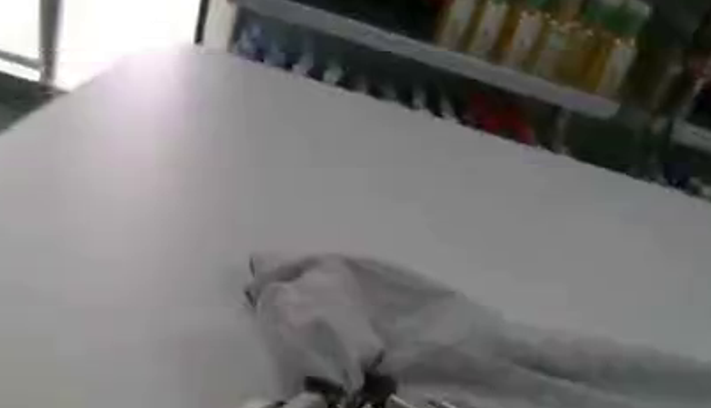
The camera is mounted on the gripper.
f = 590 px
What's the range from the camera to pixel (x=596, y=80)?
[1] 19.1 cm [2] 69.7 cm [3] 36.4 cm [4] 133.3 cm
[4] 133.3 cm
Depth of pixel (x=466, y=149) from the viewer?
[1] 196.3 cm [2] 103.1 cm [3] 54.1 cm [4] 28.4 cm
[3] 54.1 cm
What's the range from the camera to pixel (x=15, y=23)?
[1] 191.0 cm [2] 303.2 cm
[1] 191.0 cm
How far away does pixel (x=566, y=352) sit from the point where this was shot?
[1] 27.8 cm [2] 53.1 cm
[1] 27.8 cm
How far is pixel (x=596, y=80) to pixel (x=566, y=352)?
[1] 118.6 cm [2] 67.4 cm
[1] 118.6 cm
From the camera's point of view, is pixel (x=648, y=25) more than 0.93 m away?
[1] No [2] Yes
[2] Yes
